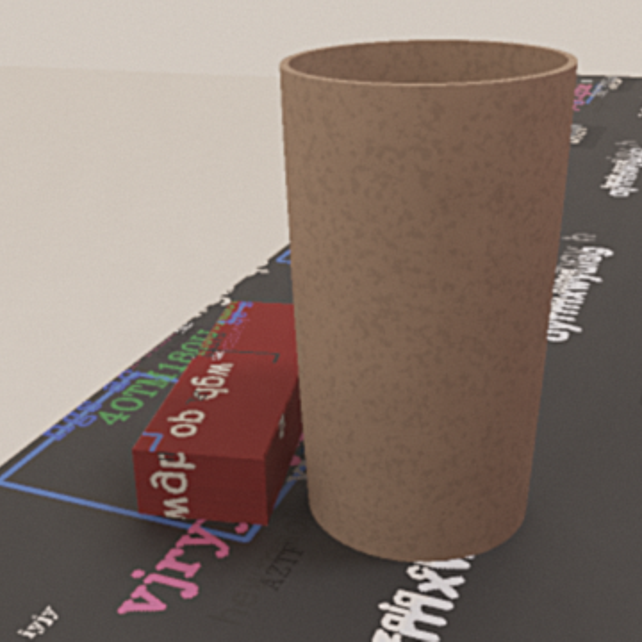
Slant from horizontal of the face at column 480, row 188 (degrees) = 88
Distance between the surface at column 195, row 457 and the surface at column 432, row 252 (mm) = 132
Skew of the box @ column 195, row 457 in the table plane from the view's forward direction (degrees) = 10
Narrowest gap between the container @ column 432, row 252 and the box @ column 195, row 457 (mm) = 10
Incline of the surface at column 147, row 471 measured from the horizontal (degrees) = 90
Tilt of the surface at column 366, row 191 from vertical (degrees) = 2
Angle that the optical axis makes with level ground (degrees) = 23
